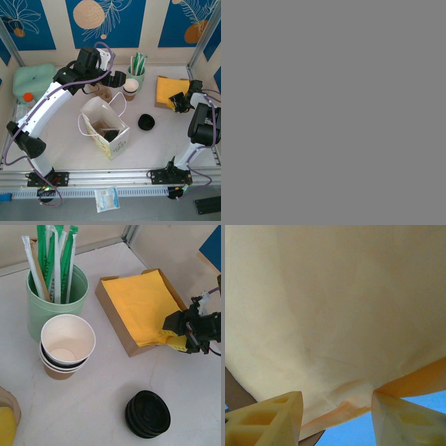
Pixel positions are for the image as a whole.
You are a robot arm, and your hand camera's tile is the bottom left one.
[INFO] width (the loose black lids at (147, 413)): 9 cm
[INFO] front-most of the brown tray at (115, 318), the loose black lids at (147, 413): the loose black lids
